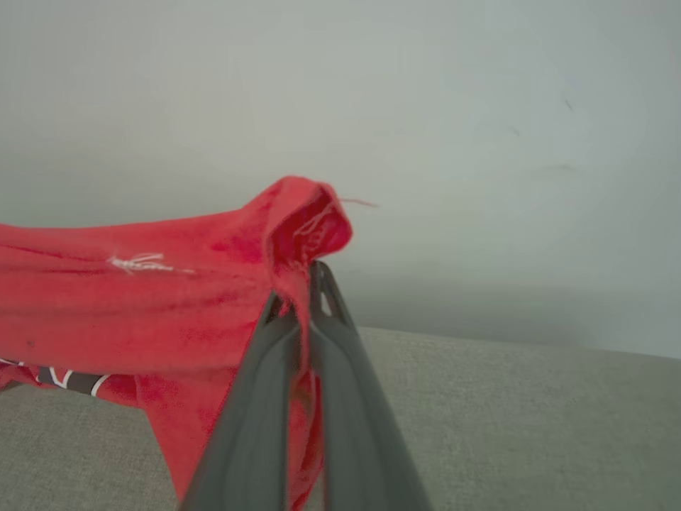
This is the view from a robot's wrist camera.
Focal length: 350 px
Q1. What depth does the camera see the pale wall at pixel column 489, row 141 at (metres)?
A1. Approx. 0.267 meters

